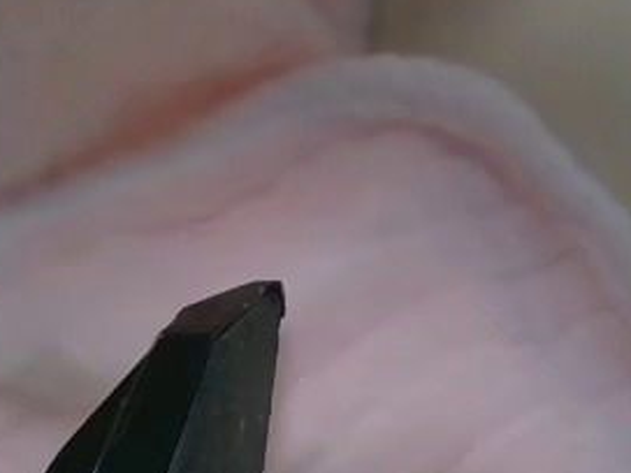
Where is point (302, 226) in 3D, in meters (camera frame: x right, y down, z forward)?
(-0.002, -0.002, 0.168)

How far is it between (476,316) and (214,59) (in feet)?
0.211

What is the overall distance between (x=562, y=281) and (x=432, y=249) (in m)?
0.024

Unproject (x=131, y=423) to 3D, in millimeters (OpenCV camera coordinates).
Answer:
(-17, 18, 89)

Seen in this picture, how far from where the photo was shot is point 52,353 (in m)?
0.178

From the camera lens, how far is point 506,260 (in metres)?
0.163

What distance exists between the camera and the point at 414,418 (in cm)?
15.8

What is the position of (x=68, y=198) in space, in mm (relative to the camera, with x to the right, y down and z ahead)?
(-43, -7, 176)

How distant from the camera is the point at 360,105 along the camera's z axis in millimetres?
168

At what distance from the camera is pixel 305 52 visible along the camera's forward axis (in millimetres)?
172

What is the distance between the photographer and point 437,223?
163 mm

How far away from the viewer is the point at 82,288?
6.96 inches

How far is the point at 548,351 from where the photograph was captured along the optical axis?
0.154 meters

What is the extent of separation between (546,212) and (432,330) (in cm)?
3.0

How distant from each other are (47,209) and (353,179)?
5.5cm

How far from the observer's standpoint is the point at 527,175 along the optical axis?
0.541ft

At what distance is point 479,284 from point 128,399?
0.083 m

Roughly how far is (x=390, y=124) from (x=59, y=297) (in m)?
0.068
